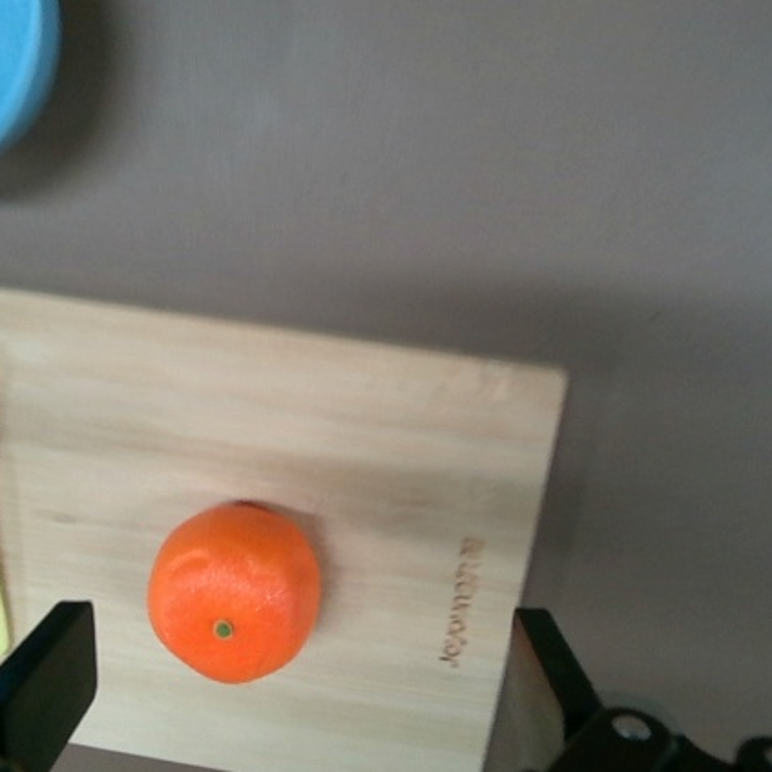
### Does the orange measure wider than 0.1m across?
no

